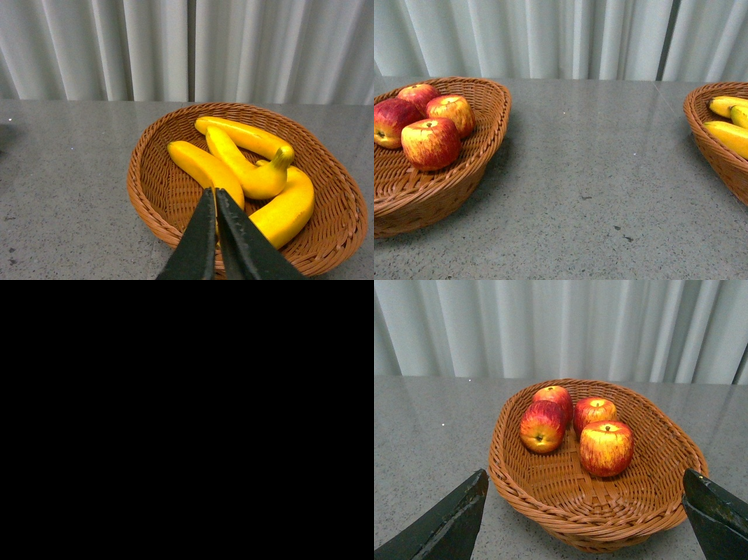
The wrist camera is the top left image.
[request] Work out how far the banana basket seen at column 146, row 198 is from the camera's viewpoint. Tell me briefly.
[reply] Around 0.230 m.
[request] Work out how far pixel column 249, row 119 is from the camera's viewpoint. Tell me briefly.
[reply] Around 0.431 m.
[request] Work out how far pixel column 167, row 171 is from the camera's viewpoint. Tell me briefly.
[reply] Around 0.353 m.
